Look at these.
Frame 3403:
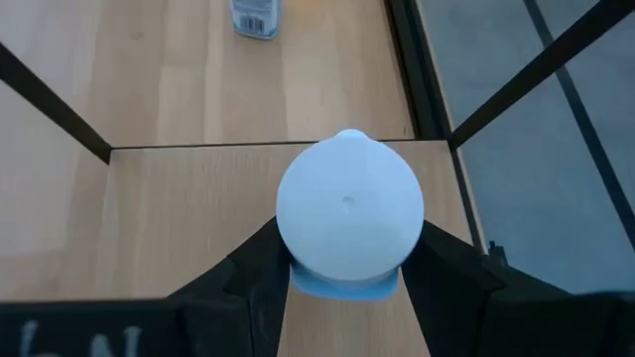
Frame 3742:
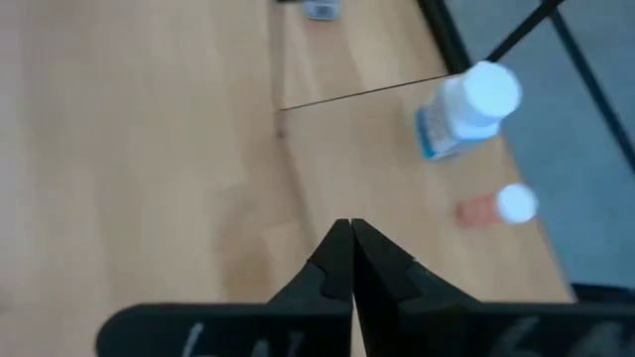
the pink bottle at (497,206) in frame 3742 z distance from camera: 0.218 m.
